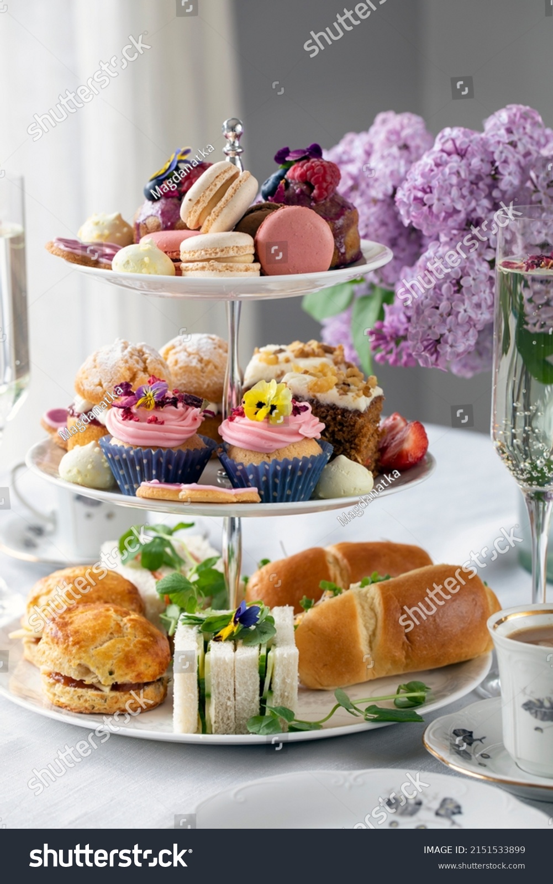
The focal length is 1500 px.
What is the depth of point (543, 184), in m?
0.904
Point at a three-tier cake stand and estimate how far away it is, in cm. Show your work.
Position in the image: (231, 299)
Edges: (231, 606), (238, 122)
Apparent size = √((238 - 231)² + (606 - 122)²) = 484 px
Physical size ≈ 26.7 cm
Depth = focal length × physical size / apparent size = 1500 × 26.7 / 484 = 82.7 cm
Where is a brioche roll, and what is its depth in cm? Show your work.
Position in the image: (396, 627)
Edges: (300, 653), (496, 599)
Apparent size = √((496 - 300)² + (653 - 599)²) = 203 px
Physical size ≈ 11.6 cm
Depth = focal length × physical size / apparent size = 1500 × 11.6 / 203 = 85.7 cm
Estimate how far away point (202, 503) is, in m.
0.825
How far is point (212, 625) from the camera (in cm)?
83.0
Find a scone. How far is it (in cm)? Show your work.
Position in the image: (104, 661)
Edges: (37, 652), (166, 668)
Apparent size = √((166 - 37)² + (668 - 652)²) = 130 px
Physical size ≈ 7.1 cm
Depth = focal length × physical size / apparent size = 1500 × 7.1 / 130 = 81.9 cm
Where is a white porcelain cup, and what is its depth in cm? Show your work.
Position in the image: (82, 521)
Edges: (17, 496), (146, 522)
Apparent size = √((146 - 17)² + (522 - 496)²) = 132 px
Physical size ≈ 9.2 cm
Depth = focal length × physical size / apparent size = 1500 × 9.2 / 132 = 104.5 cm
